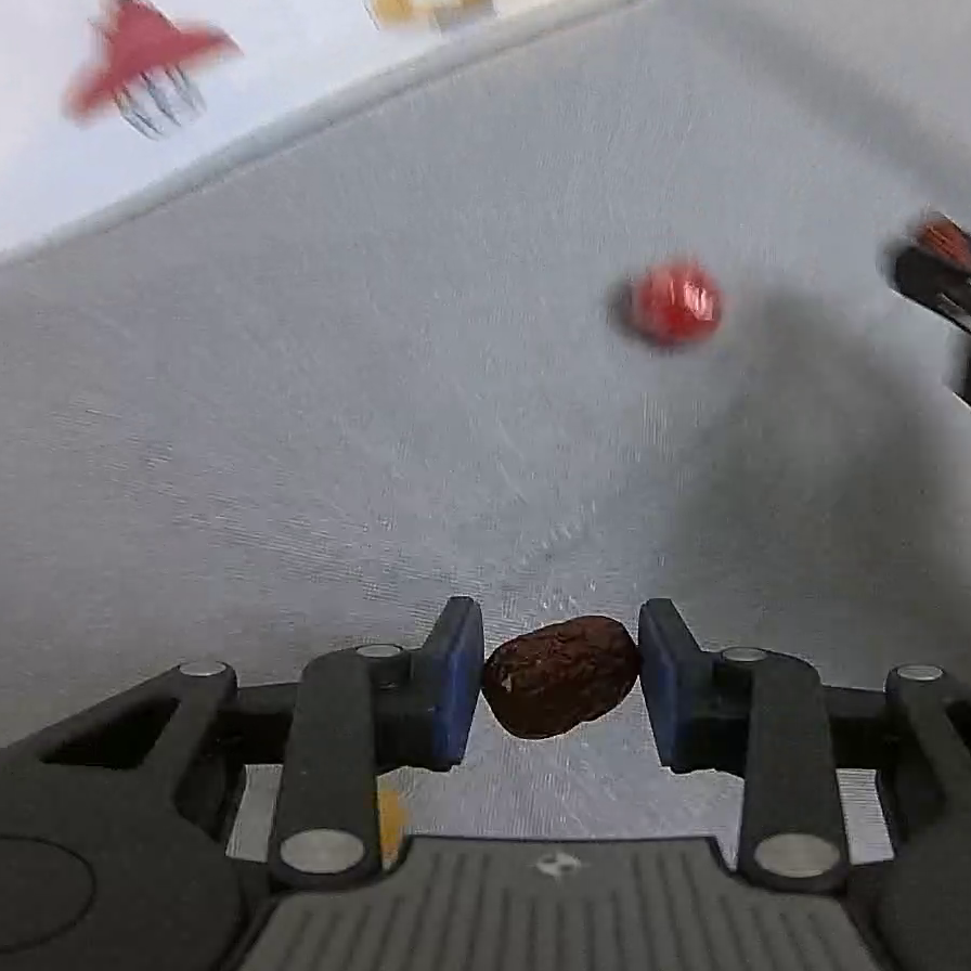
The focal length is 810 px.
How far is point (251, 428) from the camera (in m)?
0.238
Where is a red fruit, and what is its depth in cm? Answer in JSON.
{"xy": [673, 301], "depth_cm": 27.3}
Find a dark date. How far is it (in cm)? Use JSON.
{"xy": [559, 677], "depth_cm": 13.0}
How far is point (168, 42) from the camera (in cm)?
28.3
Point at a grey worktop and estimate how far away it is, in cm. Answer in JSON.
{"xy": [264, 458], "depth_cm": 23.5}
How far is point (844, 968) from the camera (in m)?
0.046
